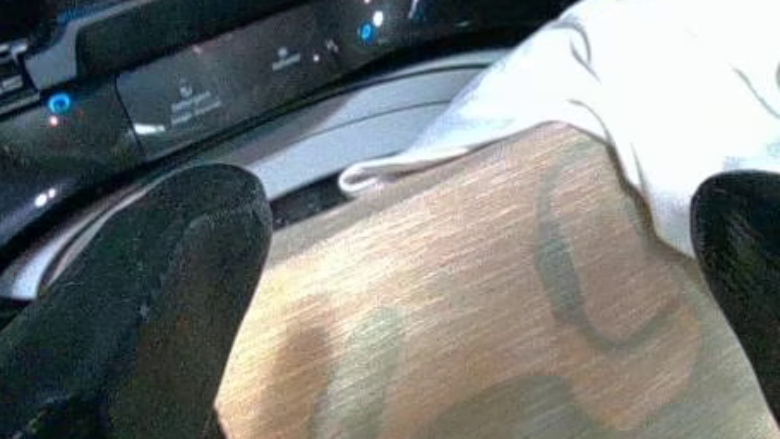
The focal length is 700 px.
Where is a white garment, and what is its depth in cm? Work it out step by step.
Location: (669, 67)
Opposite edges: (585, 0), (667, 242)
Size in the image = √((667 − 585)² + (242 − 0)²) = 256 px
Real size ≈ 10.7 cm
Distance from the camera = focal length × real size ÷ size in the image = 700 × 10.7 ÷ 256 = 29.3 cm
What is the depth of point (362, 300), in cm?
21.1
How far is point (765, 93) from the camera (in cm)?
27.2
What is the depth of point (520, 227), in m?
0.234
